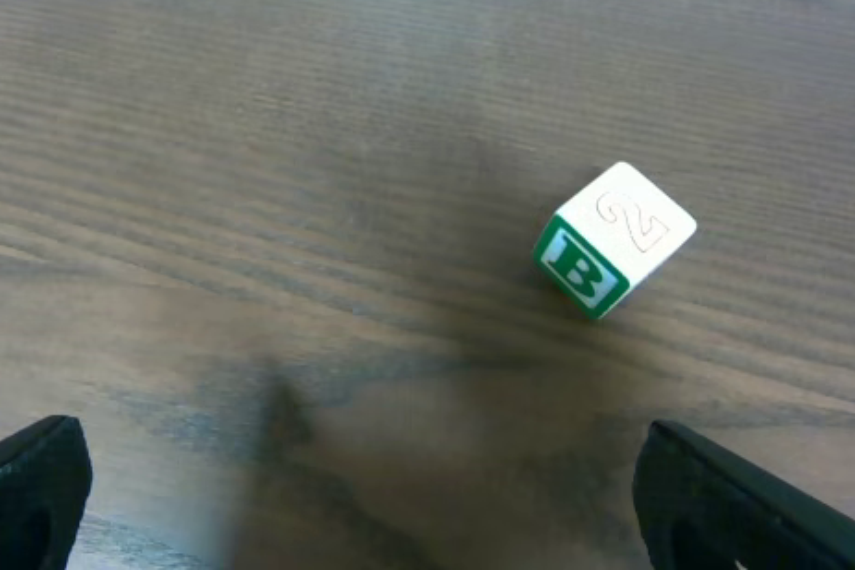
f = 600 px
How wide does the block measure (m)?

0.04 meters

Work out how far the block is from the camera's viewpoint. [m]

0.17 meters

